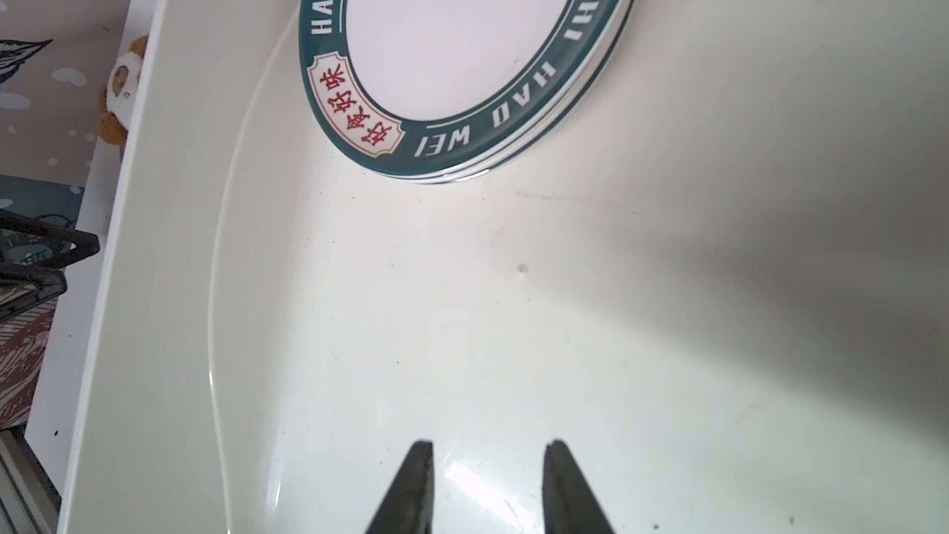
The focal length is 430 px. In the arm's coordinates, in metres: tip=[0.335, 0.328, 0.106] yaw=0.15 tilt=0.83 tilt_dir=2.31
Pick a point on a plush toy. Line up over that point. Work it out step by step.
Plush toy: pixel (119, 90)
Where the gripper would land: (592, 395)
Offset right in the image ≈ -0.374 m
Offset up in the image ≈ 0.198 m
Image right, in the arm's axes = (cos(yaw), sin(yaw)) = (cos(0.15), sin(0.15)) = (0.989, 0.149)
Image up, in the arm's axes = (-sin(yaw), cos(yaw)) = (-0.149, 0.989)
Move = offset right × image right + offset up × image up = -0.374 × (0.989, 0.149) + 0.198 × (-0.149, 0.989) = (-0.399, 0.140) m
Goal = tip + move = (0.335, 0.328) + (-0.399, 0.140) = (-0.064, 0.468) m
Distance to move = √((-0.399)² + 0.140²) = 0.423 m
Lined up already (within 0.02 m)? 0.423 ≥ 0.02, so no
